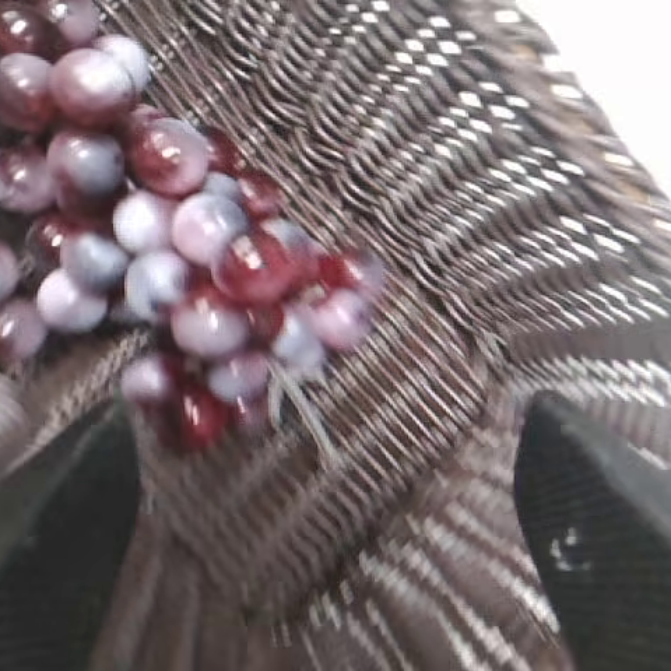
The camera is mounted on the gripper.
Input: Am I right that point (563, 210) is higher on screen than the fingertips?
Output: Yes.
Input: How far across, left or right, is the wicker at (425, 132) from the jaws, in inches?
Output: Compared with the fingertips, the wicker at (425, 132) sits off to the side by 1.0 inches right.
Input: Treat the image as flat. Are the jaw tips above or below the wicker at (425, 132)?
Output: The jaw tips appear below the wicker at (425, 132) in the image.
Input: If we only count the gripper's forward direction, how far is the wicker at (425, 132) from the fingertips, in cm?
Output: The fingertips would draw even with the wicker at (425, 132) after a forward move of 8.5 centimeters.
